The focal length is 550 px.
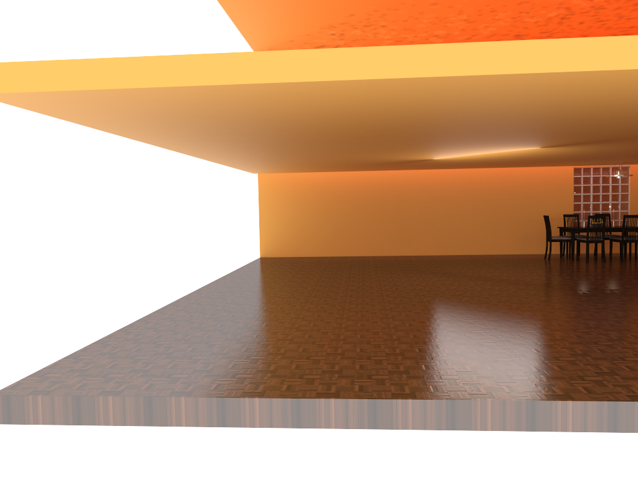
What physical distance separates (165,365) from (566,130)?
4077 mm

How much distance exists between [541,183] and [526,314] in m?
6.58

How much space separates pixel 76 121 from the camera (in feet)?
13.5

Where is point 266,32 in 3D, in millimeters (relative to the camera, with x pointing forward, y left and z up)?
(9962, 938, 3735)

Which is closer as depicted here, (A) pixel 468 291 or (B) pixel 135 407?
(B) pixel 135 407

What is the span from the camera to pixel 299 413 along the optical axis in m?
3.05

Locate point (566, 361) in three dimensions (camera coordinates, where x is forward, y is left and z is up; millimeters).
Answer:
(3648, -1635, -804)

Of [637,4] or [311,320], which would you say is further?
[637,4]

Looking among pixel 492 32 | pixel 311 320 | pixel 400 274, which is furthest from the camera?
pixel 492 32

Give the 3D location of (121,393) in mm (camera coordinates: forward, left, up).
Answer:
(3176, 1137, -886)

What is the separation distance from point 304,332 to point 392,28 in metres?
7.11

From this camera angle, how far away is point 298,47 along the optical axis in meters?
10.9

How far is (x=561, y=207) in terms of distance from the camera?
1099 centimetres

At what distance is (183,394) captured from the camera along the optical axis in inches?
124

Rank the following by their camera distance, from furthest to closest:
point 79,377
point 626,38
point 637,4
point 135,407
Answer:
point 637,4 > point 79,377 > point 135,407 > point 626,38

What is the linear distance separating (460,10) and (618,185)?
4.85 metres

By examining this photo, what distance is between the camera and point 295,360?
3.80 meters

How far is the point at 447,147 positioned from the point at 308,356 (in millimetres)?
3639

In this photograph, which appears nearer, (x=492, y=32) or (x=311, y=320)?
(x=311, y=320)

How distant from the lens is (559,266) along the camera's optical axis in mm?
9005

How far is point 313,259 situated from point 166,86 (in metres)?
7.96

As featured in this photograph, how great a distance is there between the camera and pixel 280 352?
4.00 m

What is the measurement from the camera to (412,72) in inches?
114
